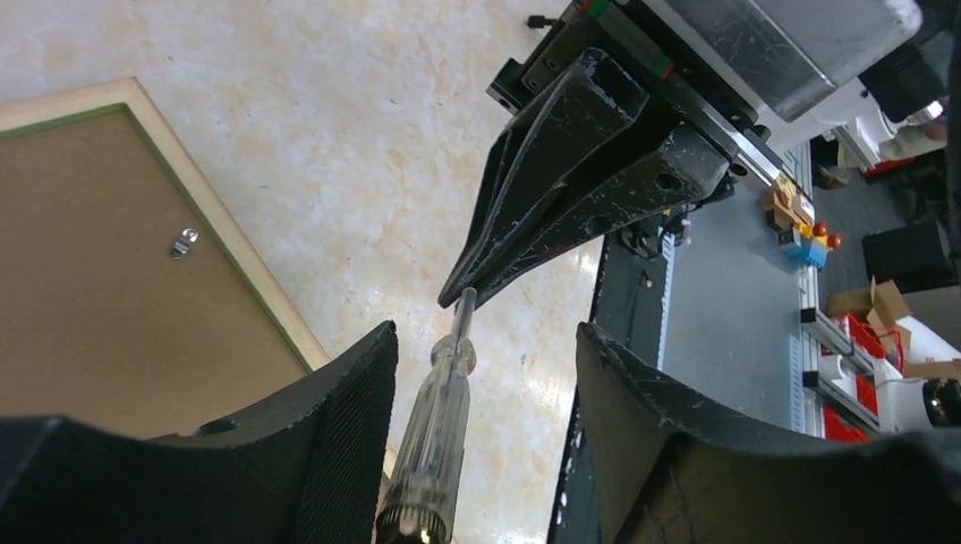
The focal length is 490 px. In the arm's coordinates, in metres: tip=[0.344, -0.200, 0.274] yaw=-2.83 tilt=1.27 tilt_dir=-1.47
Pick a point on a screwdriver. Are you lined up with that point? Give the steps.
Screwdriver: at (415, 520)
Going straight down, the gripper lands at: (293, 396)
Error right in the image ≈ -0.037 m, after correcting for the viewing angle (in raw pixels, the point is right of the landing spot)
Error up in the image ≈ -0.045 m
Image right, in the arm's axes = (cos(yaw), sin(yaw)) = (cos(-2.83), sin(-2.83)) = (-0.952, -0.307)
Image up, in the arm's axes = (-sin(yaw), cos(yaw)) = (0.307, -0.952)
Move = error right * image right + error up * image up = -0.037 * (-0.952, -0.307) + (-0.045) * (0.307, -0.952) = (0.021, 0.054) m
Target = tip + move = (0.344, -0.200) + (0.021, 0.054) = (0.365, -0.146) m
Length of the move = sqrt(0.021^2 + 0.054^2) = 0.058 m
Lined up (within 0.02 m)? 0.058 >= 0.02, so no
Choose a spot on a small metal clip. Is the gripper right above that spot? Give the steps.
Small metal clip: at (188, 237)
Going straight down, the gripper lands at: (293, 396)
Error right in the image ≈ -0.084 m
Error up in the image ≈ 0.098 m
Image right, in the arm's axes = (cos(yaw), sin(yaw)) = (cos(-2.83), sin(-2.83)) = (-0.952, -0.307)
Image up, in the arm's axes = (-sin(yaw), cos(yaw)) = (0.307, -0.952)
Move = error right * image right + error up * image up = -0.084 * (-0.952, -0.307) + 0.098 * (0.307, -0.952) = (0.110, -0.068) m
Target = tip + move = (0.344, -0.200) + (0.110, -0.068) = (0.454, -0.268) m
Length of the move = sqrt(0.110^2 + (-0.068)^2) = 0.129 m
Lined up (within 0.02 m)? 0.129 >= 0.02, so no
